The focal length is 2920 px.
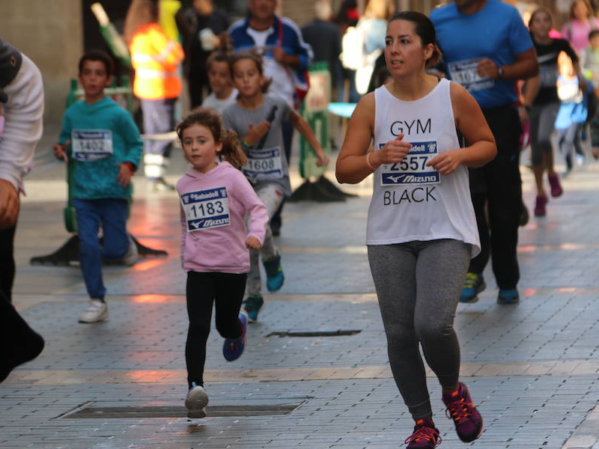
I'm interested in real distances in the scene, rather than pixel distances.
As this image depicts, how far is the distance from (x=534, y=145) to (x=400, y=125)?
1859 cm

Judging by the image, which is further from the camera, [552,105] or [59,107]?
[59,107]

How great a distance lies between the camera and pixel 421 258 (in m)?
11.0

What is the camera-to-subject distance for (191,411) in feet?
42.0

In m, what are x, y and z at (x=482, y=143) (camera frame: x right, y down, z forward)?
(0.70, -0.31, 11.16)

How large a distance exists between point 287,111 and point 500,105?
6.31 ft

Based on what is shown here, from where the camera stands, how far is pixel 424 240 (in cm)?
1089

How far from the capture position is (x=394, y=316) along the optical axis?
35.9 ft

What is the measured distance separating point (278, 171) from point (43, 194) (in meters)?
16.6

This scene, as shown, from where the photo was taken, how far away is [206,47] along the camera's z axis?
3753cm

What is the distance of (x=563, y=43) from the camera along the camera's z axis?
28.4 meters

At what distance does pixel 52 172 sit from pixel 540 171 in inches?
528

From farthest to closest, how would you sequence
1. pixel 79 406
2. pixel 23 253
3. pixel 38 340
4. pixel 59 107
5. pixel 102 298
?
1. pixel 59 107
2. pixel 23 253
3. pixel 102 298
4. pixel 79 406
5. pixel 38 340

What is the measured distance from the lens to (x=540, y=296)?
62.1ft

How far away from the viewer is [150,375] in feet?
49.2

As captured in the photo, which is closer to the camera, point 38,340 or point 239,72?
point 38,340

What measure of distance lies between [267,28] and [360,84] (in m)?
11.3

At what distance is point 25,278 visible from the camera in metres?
22.6

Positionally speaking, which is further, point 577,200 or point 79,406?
point 577,200

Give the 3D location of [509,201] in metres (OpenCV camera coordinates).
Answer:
(1.32, -0.14, 18.36)

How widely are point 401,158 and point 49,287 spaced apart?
11.3 m

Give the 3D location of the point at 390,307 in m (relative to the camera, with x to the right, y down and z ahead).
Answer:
(0.34, 0.31, 10.92)

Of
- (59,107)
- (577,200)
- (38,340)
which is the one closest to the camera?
(38,340)
